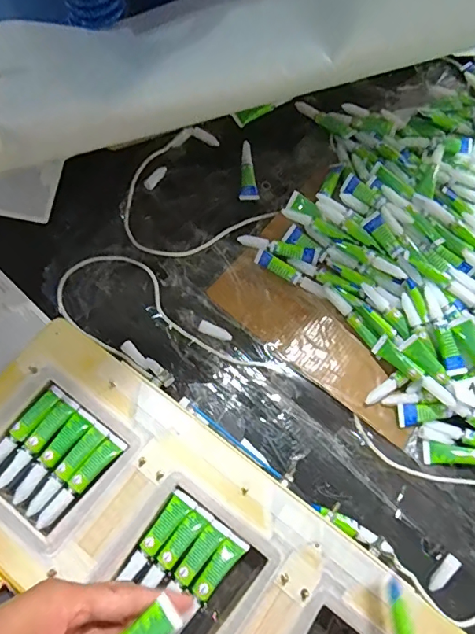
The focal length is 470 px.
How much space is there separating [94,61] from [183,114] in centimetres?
7.3

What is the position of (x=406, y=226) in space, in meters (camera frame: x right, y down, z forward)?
(0.164, -0.087, 0.458)

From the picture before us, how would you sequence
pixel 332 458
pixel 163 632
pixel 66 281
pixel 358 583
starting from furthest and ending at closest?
pixel 66 281
pixel 332 458
pixel 358 583
pixel 163 632

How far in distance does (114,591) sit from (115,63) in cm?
35.5

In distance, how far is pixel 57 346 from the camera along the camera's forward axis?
1.303 feet

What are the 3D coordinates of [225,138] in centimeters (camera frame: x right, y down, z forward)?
(-1.4, -20.3, 53.8)

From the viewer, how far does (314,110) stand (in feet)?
1.815

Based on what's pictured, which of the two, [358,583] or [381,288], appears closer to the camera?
[358,583]

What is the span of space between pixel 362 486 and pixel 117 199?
1.206 ft

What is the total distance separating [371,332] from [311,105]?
289mm

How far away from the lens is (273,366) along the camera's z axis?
43.8cm

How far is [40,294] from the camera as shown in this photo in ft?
1.483

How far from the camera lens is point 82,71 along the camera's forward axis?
1.117ft

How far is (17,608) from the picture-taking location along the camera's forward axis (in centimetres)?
24.0

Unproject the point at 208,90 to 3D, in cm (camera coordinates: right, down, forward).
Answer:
(-2.3, -17.9, 37.3)

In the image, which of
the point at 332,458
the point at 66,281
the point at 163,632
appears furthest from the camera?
the point at 66,281

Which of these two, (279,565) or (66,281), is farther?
(66,281)

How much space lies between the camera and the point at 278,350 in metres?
0.444

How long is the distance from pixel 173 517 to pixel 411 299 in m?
0.279

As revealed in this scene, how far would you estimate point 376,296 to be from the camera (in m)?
0.436

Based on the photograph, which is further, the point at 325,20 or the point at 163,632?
the point at 325,20

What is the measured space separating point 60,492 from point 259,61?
370 mm

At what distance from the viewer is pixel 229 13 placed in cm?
37.1
